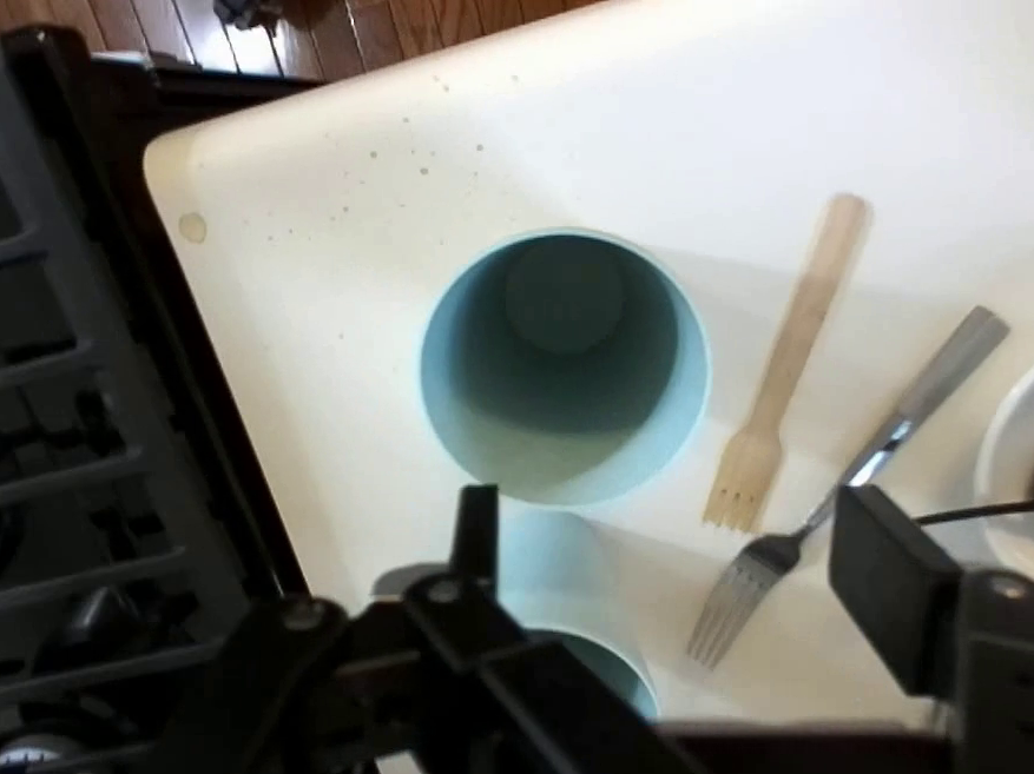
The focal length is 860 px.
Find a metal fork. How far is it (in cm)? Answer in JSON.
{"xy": [765, 561], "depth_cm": 41.4}
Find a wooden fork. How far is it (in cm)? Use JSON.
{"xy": [755, 449], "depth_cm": 39.7}
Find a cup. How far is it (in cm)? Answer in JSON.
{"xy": [566, 355], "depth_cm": 38.5}
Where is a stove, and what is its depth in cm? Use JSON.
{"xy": [20, 546], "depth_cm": 47.5}
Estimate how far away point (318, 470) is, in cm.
42.5
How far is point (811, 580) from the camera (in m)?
0.418
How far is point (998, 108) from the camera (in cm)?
33.6
